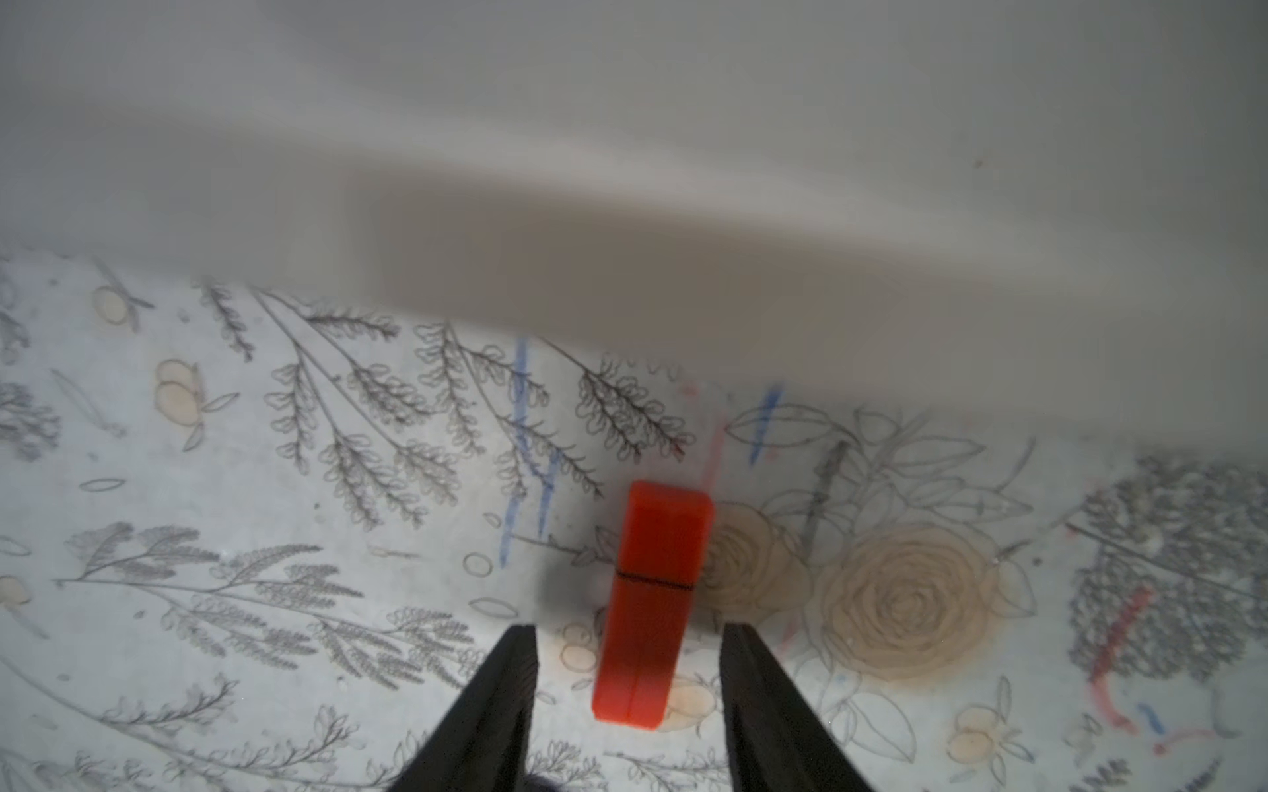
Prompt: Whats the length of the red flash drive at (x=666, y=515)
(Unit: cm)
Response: 5.5

